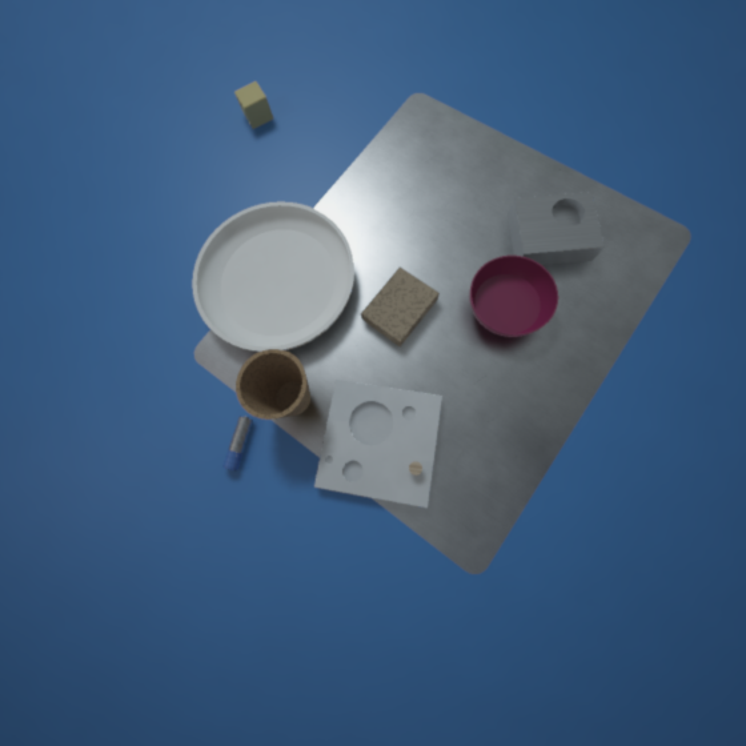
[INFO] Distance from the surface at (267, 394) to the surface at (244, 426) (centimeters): 3.9
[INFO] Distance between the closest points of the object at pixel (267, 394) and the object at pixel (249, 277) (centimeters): 2.2
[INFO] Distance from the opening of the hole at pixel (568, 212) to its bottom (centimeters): 1.0
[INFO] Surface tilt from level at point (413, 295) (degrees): 0
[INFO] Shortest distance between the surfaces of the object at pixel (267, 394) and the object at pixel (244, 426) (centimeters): 2.3
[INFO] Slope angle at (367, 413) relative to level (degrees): 0
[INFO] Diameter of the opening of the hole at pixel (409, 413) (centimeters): 1.3
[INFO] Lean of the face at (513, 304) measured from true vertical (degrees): 90
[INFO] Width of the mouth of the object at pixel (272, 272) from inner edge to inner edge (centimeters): 16.1
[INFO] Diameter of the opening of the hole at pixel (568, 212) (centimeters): 3.2
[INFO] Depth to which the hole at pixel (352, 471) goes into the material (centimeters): 0.5
